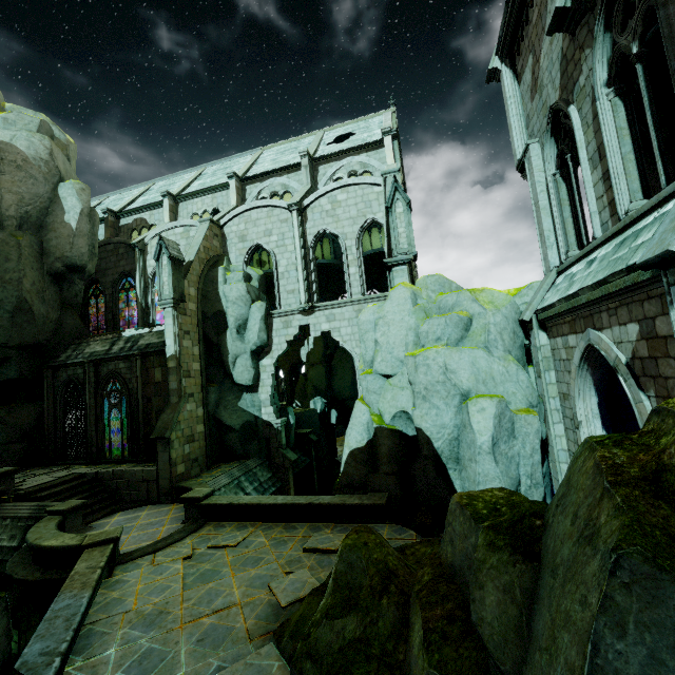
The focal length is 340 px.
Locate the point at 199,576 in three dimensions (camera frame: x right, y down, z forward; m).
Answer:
(-3.73, 6.48, 9.16)

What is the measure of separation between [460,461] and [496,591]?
7.52 m

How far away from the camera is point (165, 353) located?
17891mm

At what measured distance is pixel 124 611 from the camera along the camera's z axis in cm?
795

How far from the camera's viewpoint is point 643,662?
198 cm

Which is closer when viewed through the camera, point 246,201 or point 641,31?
point 641,31

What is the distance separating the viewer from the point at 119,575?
9641mm

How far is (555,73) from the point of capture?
30.5 feet

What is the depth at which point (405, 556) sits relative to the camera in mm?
6324

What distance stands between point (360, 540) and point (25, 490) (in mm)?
16509

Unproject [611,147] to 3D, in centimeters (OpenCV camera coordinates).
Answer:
(576, -401, 711)

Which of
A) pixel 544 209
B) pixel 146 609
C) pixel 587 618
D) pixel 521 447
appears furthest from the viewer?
pixel 544 209

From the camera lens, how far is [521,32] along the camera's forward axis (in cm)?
1111

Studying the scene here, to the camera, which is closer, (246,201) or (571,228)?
(571,228)

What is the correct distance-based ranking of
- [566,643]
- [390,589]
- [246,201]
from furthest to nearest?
[246,201], [390,589], [566,643]

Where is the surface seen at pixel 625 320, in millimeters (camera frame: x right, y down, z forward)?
(5338, -322, 6246)

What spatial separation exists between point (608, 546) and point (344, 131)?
31546 millimetres

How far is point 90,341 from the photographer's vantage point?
2066cm

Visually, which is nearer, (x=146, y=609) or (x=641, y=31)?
(x=641, y=31)

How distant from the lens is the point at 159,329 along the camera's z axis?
1933 centimetres

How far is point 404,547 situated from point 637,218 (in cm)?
774

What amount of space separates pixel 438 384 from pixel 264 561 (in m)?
7.26

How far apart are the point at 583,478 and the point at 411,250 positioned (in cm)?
1209
